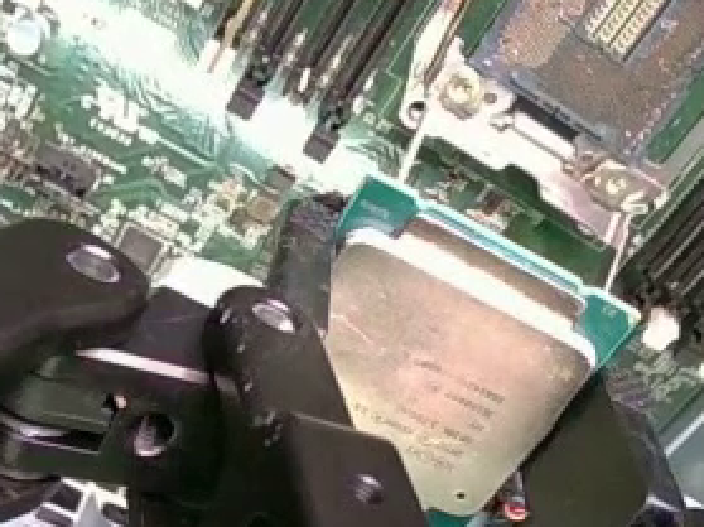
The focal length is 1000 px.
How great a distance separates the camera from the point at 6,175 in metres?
0.27

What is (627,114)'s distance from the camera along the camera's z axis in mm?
252

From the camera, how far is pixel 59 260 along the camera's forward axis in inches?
4.21

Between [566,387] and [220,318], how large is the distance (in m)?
0.06

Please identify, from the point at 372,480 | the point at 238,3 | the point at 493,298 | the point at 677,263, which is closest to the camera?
the point at 372,480

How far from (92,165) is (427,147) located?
88mm

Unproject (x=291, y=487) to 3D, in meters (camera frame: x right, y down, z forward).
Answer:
(-0.005, 0.020, 0.086)

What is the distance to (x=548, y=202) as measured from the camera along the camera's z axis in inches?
9.94

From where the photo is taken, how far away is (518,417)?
6.03 inches

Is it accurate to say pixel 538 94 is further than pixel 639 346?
No

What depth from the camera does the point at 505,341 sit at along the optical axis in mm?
147

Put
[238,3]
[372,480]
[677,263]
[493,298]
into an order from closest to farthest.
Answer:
[372,480] → [493,298] → [238,3] → [677,263]

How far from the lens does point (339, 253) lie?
14.3 cm

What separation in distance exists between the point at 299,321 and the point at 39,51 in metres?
0.17

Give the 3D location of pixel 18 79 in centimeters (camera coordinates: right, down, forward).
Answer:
(-8.3, -4.5, 25.9)

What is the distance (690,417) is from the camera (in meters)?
0.29

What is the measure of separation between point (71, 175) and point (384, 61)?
88 mm

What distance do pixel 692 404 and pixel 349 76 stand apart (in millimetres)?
142

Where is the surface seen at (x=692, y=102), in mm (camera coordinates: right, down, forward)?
(85, -40, 252)

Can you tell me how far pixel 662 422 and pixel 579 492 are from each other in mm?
170

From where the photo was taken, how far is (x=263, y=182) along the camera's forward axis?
0.881 feet

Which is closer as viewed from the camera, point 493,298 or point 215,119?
point 493,298

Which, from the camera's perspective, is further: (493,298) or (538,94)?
(538,94)
